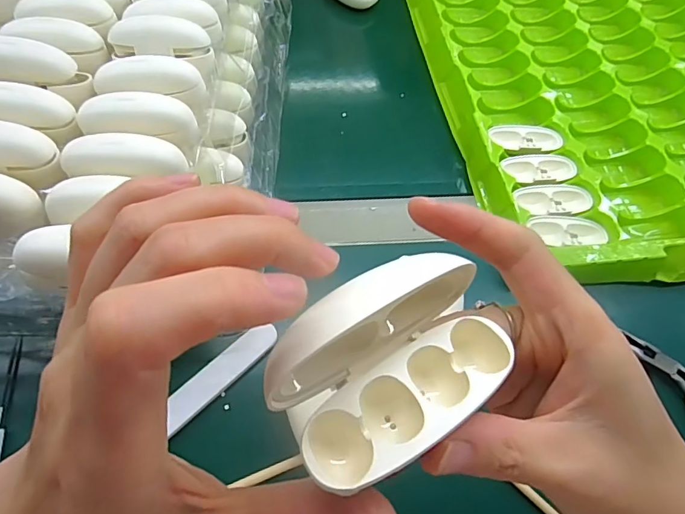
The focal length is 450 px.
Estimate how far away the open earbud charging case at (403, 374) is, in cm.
12.2
